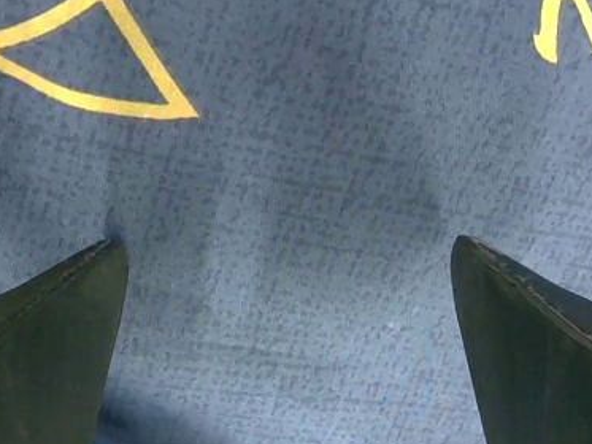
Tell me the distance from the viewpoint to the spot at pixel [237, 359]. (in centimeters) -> 16.4 cm
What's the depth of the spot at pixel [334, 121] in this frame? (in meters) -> 0.138 m
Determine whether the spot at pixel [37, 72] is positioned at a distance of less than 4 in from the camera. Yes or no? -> No
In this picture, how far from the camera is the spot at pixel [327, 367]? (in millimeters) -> 171 mm
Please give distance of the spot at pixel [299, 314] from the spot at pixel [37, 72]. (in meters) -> 0.085 m
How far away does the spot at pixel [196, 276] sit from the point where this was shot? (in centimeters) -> 15.0 cm
